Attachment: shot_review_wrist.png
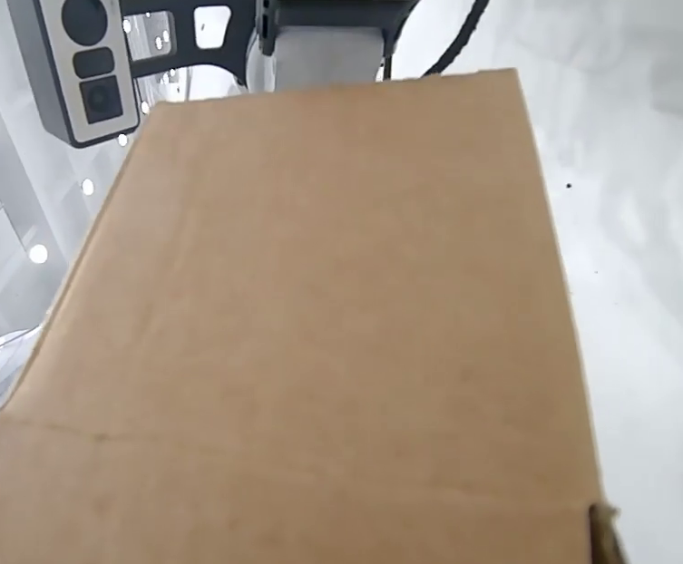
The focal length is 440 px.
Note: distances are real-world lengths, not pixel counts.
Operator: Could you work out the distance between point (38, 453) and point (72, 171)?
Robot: 6590 mm.
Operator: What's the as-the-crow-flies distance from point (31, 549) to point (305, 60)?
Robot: 151 mm.
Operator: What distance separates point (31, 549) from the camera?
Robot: 58 mm.
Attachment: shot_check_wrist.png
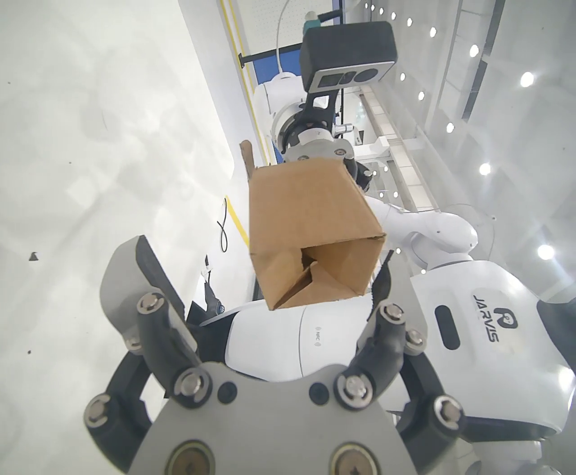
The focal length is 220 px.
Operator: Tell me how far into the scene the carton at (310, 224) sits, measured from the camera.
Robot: 135 mm.
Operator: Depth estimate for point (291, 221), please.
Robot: 139 mm.
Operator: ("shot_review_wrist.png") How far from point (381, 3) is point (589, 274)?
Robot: 169 mm.
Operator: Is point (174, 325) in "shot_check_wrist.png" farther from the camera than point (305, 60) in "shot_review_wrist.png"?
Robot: No.
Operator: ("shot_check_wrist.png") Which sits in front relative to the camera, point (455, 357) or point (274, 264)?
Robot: Point (274, 264).
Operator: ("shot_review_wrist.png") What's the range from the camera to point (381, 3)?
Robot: 127 mm.
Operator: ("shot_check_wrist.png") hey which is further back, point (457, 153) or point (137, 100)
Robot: Point (457, 153).
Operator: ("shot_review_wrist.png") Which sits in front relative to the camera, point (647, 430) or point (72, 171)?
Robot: Point (647, 430).
